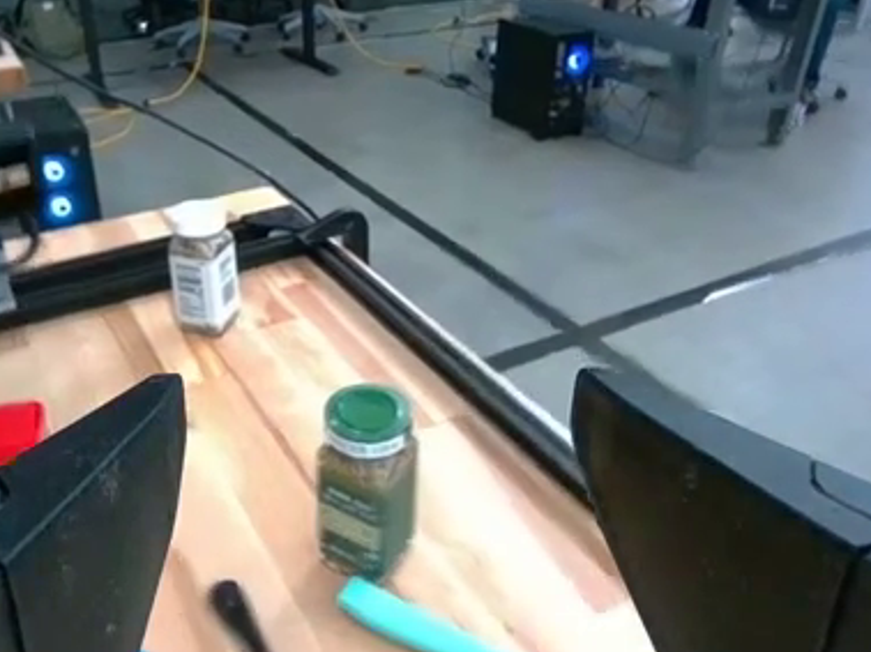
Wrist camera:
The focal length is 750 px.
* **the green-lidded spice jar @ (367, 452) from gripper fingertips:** 27.1 cm
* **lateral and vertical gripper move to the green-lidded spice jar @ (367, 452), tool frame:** right 0.9 cm; down 15.2 cm
